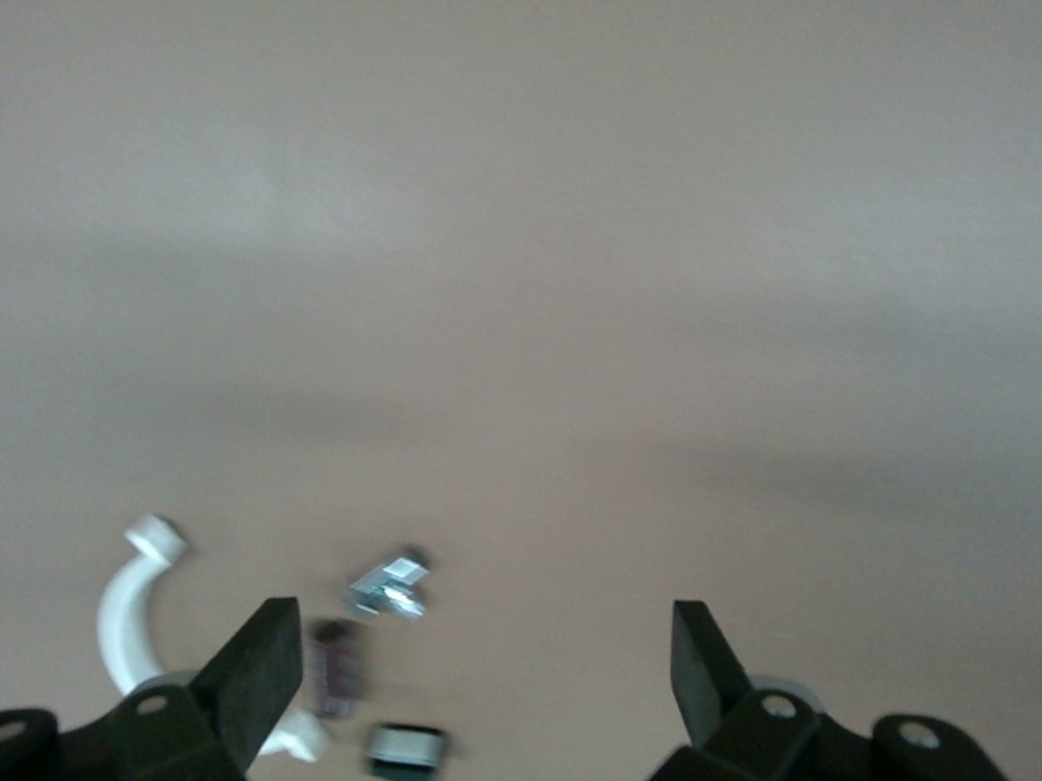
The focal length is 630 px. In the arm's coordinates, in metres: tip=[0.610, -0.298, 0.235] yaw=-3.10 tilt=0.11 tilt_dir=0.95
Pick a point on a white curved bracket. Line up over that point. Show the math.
White curved bracket: pixel (132, 666)
Where the gripper would land: (536, 428)
Offset right in the image ≈ -0.292 m
Offset up in the image ≈ -0.173 m
Image right, in the arm's axes = (cos(yaw), sin(yaw)) = (cos(-3.10), sin(-3.10)) = (-0.999, -0.042)
Image up, in the arm's axes = (-sin(yaw), cos(yaw)) = (0.042, -0.999)
Move = offset right × image right + offset up × image up = -0.292 × (-0.999, -0.042) + (-0.173) × (0.042, -0.999) = (0.284, 0.185) m
Goal = tip + move = (0.610, -0.298) + (0.284, 0.185) = (0.894, -0.113) m
Length of the move = √(0.284² + 0.185²) = 0.339 m
Lined up to begin with (within 0.02 m)? 0.339 ≥ 0.02, so no
